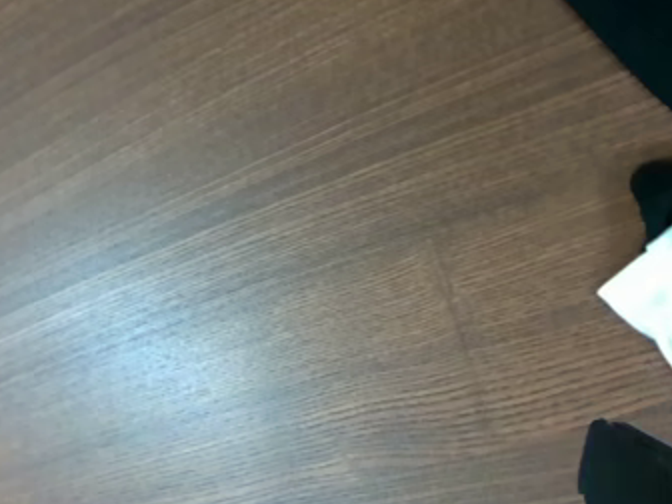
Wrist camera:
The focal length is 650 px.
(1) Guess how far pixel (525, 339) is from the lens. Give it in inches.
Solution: 12
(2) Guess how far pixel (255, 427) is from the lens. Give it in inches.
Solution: 14
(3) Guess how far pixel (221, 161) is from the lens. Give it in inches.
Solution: 14
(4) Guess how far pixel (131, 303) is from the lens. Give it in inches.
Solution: 15
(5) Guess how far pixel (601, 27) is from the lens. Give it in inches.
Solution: 11
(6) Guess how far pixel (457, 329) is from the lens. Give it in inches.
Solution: 13
